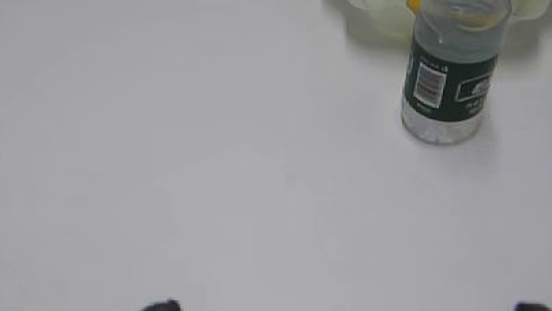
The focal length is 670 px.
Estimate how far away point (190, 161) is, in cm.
46.2
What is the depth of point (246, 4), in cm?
58.7
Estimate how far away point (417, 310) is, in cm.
39.1
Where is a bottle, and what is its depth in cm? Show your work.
Location: (466, 4)
Edge pixels: (420, 3), (505, 26)
Span in pixels = sqrt((505 - 420)^2 + (26 - 3)^2) = 88 px
Actual span ≈ 5.5 cm
Distance from the camera = focal length * actual span / span in pixels = 670 * 5.5 / 88 = 41.9 cm
